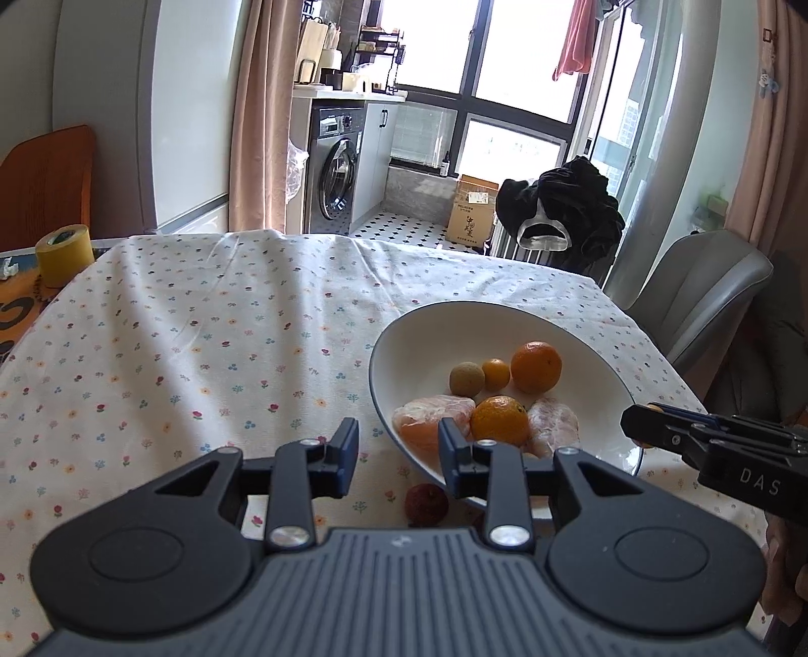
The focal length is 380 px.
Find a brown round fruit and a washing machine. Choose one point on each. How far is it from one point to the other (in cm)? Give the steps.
Brown round fruit: at (465, 379), depth: about 26.6 cm
Washing machine: at (336, 177), depth: about 172.6 cm
Offset across the image: about 89.8 cm
Depth offset = 172.6 - 26.6 = 146.0 cm
Straight-line distance = sqrt(offset across the image^2 + depth offset^2) = sqrt(89.8^2 + 146.0^2) = 171.4 cm
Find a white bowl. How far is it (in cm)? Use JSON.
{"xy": [434, 328], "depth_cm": 29.7}
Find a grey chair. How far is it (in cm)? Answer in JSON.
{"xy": [702, 288], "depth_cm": 83.6}
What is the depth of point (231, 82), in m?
0.82
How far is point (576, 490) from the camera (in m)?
0.07
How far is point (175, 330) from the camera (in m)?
0.28
